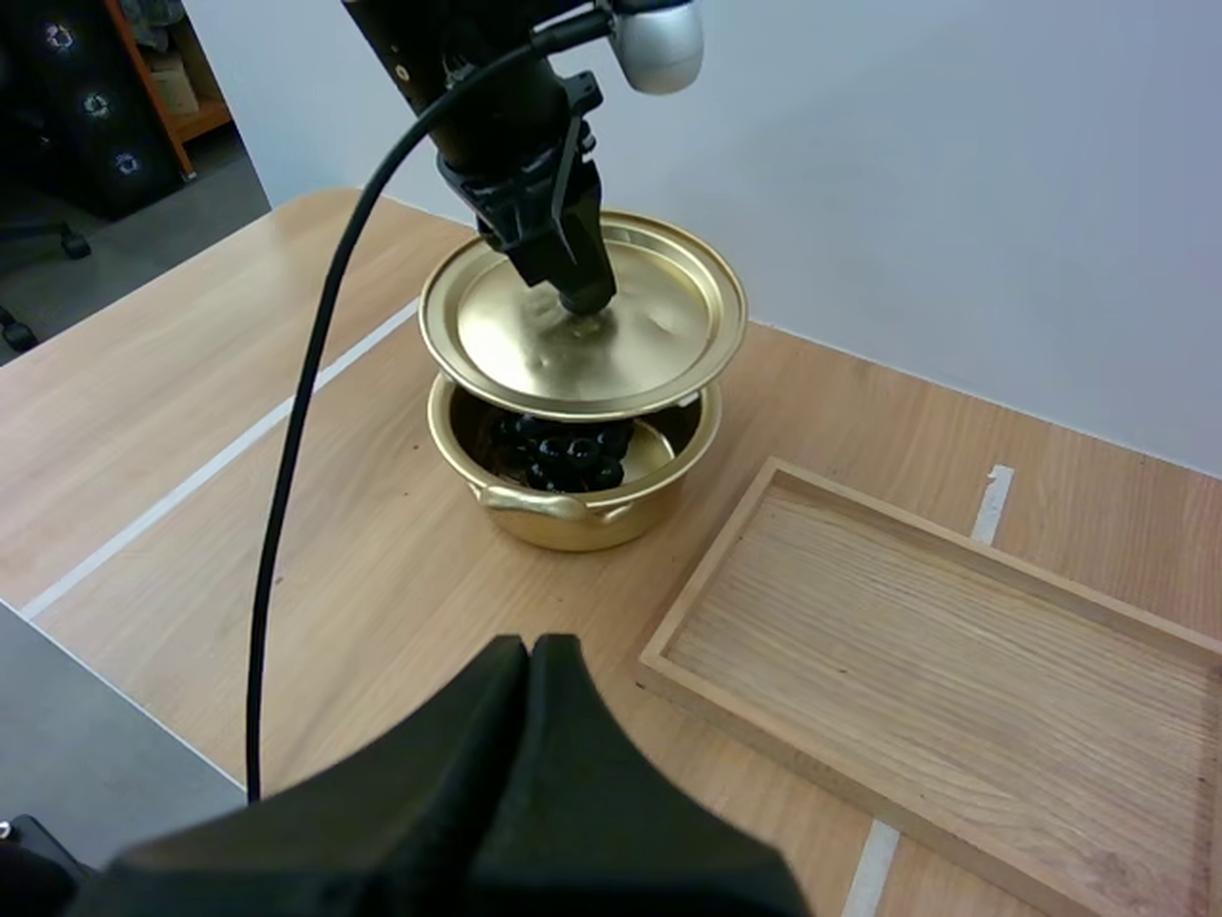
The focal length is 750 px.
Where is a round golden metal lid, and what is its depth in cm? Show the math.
Location: (503, 335)
Endpoints: (435, 354), (739, 287)
Size in the image = √((739 - 435)² + (354 - 287)²) = 311 px
Actual size ≈ 16.4 cm
Distance from the camera = focal length × actual size / size in the image = 750 × 16.4 / 311 = 39.5 cm
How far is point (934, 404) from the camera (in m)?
0.517
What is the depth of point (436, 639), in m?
0.399
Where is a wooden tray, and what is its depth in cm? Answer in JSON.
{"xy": [1024, 721], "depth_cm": 35.6}
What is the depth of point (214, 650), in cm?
39.5
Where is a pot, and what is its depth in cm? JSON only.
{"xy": [451, 419], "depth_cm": 41.8}
